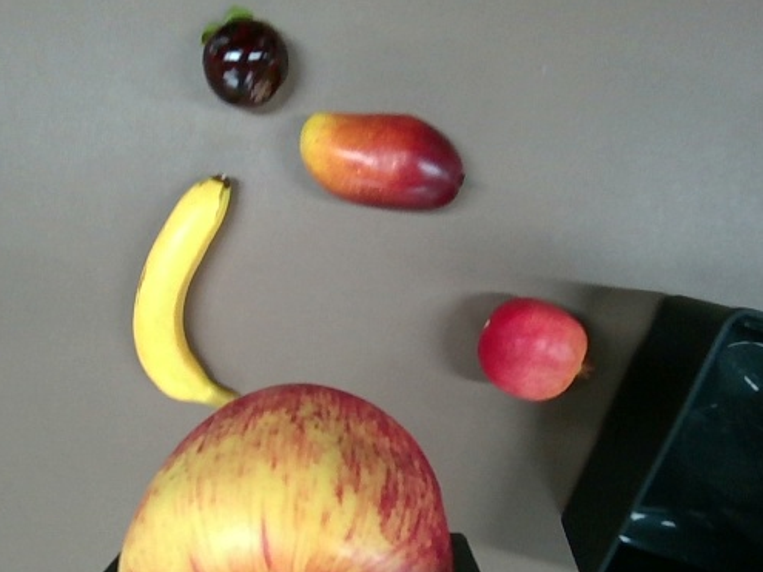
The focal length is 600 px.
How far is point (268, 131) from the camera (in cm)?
46.7
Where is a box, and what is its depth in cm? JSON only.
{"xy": [692, 518], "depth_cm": 53.2}
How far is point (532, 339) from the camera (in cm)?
42.8
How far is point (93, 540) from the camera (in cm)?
57.1
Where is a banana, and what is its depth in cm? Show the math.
Pixel: (168, 361)
Edge pixels: (180, 200), (185, 399)
Size in the image = sqrt((185 - 180)**2 + (399 - 200)**2) = 199 px
Actual size ~ 16.1 cm
Distance from the camera = focal length * actual size / size in the image = 600 * 16.1 / 199 = 48.5 cm
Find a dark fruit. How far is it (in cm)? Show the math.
Pixel: (244, 57)
Edge pixels: (213, 29), (275, 91)
Size in the image = sqrt((275 - 213)**2 + (91 - 29)**2) = 88 px
Actual size ~ 5.7 cm
Distance from the camera = focal length * actual size / size in the image = 600 * 5.7 / 88 = 38.9 cm
